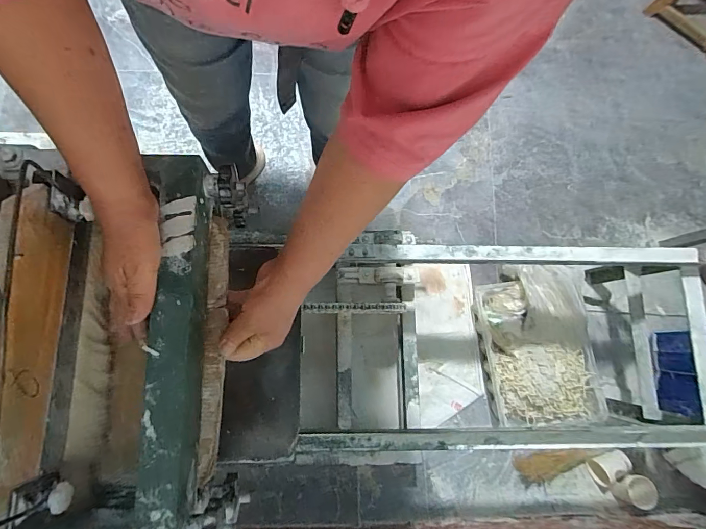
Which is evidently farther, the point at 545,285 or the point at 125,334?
the point at 545,285

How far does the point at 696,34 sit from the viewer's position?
4.358ft

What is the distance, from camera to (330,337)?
103.9cm

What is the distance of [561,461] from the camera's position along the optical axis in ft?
3.372

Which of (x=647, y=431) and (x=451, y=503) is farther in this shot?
(x=451, y=503)

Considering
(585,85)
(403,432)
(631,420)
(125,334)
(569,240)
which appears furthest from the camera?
(585,85)

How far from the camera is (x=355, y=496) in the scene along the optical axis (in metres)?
0.999

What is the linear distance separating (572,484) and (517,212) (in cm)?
72.8

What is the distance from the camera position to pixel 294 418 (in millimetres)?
644

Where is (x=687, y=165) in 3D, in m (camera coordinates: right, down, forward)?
(1.012, -0.303, 1.258)

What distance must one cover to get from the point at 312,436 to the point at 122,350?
1.385 ft

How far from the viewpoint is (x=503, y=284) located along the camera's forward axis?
3.467ft

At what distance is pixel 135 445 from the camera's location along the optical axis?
0.390 meters

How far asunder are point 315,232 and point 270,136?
34.15 inches

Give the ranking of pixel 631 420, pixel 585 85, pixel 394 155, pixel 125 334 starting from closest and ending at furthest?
pixel 394 155 < pixel 125 334 < pixel 631 420 < pixel 585 85

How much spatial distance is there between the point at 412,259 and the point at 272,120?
2.154ft

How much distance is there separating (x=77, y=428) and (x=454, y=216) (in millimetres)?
1002

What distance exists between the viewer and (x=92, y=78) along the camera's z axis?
0.292 meters

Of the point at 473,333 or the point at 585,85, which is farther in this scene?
the point at 585,85

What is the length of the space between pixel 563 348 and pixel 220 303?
908 mm

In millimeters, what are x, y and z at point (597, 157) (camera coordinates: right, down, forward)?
(721, -318, 1212)

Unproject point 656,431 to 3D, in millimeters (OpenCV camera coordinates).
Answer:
(554, 306, 766)

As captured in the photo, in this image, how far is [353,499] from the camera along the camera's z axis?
998mm
